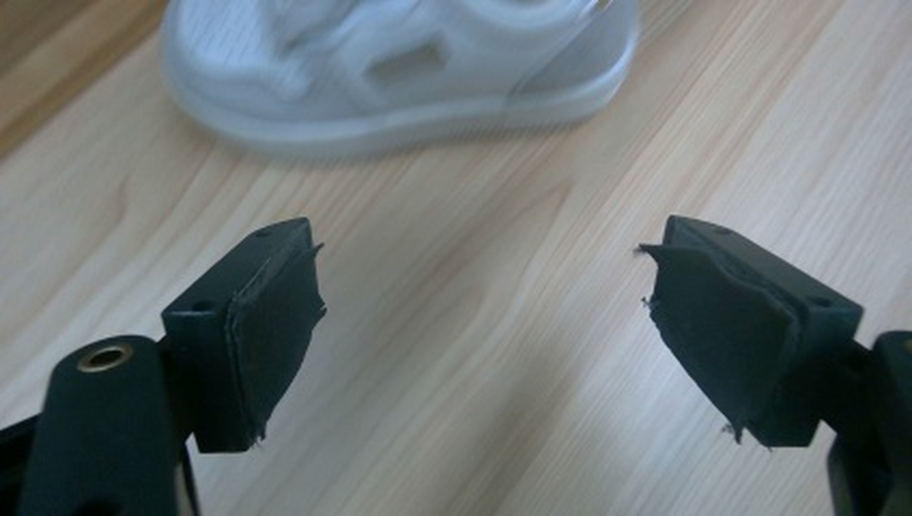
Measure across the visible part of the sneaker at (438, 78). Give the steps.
True span ≈ 15.0 cm
Edges: (168, 78), (622, 78)
Span in pixels = 622 - 168 = 454 px
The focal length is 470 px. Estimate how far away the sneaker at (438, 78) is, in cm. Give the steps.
Distance from the camera = focal length * true span / span in pixels = 470 * 15.0 / 454 = 15.5 cm
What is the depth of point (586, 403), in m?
0.15
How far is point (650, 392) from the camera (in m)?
0.15
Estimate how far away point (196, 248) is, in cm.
16.9
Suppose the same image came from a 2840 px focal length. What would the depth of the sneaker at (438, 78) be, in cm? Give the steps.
Distance from the camera = focal length * true span / span in pixels = 2840 * 15.0 / 454 = 93.8 cm
